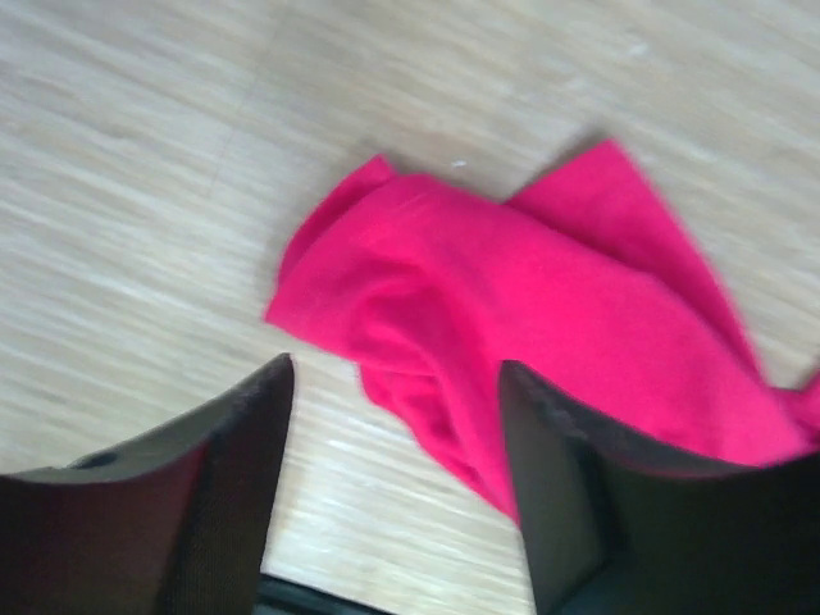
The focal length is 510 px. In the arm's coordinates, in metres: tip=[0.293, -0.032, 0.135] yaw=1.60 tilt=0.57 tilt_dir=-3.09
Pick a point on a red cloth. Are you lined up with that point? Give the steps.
Red cloth: at (423, 281)
Where the gripper would land: (404, 282)
Offset right in the picture ~ 0.009 m
Offset up in the picture ~ 0.000 m
Picture right, in the arm's axes = (cos(yaw), sin(yaw)) = (cos(1.60), sin(1.60)) = (-0.029, 1.000)
Picture up, in the arm's axes = (-sin(yaw), cos(yaw)) = (-1.000, -0.029)
Move = offset right * picture right + offset up * picture up = 0.009 * (-0.029, 1.000) + 0.000 * (-1.000, -0.029) = (0.000, 0.009) m
Goal = tip + move = (0.293, -0.032) + (0.000, 0.009) = (0.293, -0.023) m
Length of the move = sqrt(0.000**2 + 0.009**2) = 0.009 m
Lined up (within 0.02 m)? 0.009 < 0.02, so yes
